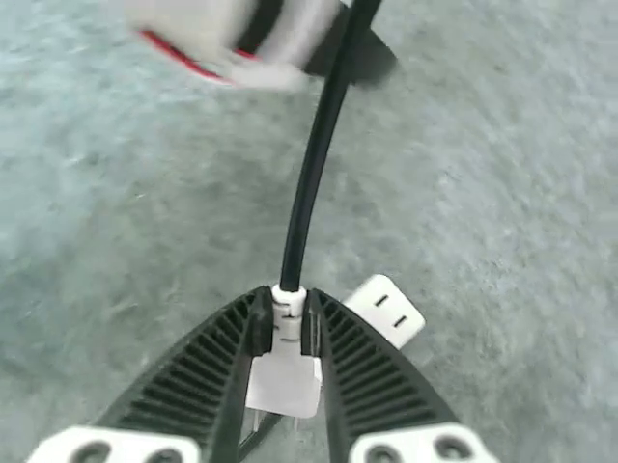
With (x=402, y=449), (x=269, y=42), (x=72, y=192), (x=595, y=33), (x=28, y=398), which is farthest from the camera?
(x=595, y=33)

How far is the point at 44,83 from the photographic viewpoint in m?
0.217

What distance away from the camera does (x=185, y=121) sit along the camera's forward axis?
0.222 m

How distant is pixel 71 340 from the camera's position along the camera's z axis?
0.194 metres

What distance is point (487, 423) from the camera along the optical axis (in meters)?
0.210

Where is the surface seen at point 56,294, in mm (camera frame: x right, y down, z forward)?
(-118, 28, 197)

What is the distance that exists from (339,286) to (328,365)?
0.368 ft

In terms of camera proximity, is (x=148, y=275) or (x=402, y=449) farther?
(x=148, y=275)

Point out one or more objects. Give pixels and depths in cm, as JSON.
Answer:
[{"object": "white outlet socket", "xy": [385, 309], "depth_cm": 19.1}, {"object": "white two-prong plug", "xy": [282, 370], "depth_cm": 14.1}]

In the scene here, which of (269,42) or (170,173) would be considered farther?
(170,173)

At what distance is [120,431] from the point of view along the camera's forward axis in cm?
7.5

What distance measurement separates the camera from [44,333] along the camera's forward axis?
19.3 cm

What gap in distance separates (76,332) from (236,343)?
124 millimetres

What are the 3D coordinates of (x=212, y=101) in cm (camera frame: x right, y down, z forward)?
(-5.5, -6.8, 22.6)

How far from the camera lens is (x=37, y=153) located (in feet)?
0.686

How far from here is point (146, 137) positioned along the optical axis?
0.714 feet

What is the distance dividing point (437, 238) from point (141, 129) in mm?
160

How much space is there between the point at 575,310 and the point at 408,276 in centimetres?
9.1
